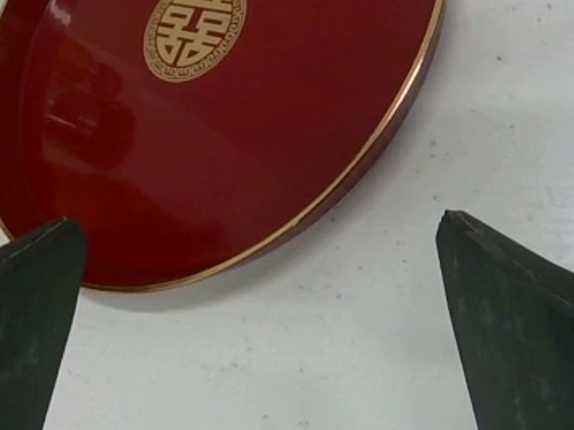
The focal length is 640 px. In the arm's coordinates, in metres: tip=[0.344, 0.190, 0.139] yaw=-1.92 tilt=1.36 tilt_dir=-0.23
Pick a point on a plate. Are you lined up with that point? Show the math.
Plate: at (219, 26)
Going straight down, the gripper lands at: (426, 313)
Gap right in the image ≈ -0.092 m
Gap up in the image ≈ 0.160 m
Image right, in the arm's axes = (cos(yaw), sin(yaw)) = (cos(-1.92), sin(-1.92)) = (-0.342, -0.940)
Image up, in the arm's axes = (-sin(yaw), cos(yaw)) = (0.940, -0.342)
Move = gap right × image right + gap up × image up = -0.092 × (-0.342, -0.940) + 0.160 × (0.940, -0.342) = (0.182, 0.032) m
Target = tip + move = (0.344, 0.190) + (0.182, 0.032) = (0.526, 0.222) m
Distance to move = √(0.182² + 0.032²) = 0.185 m
Lined up (within 0.02 m)? 0.185 ≥ 0.02, so no
